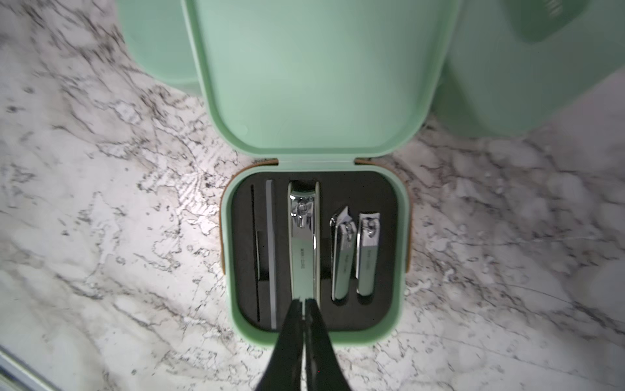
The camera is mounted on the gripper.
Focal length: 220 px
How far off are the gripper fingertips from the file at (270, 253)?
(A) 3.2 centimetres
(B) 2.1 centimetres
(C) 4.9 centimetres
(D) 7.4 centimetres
(C)
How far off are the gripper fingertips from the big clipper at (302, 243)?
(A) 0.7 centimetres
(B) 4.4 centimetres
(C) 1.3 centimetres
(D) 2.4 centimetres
(B)
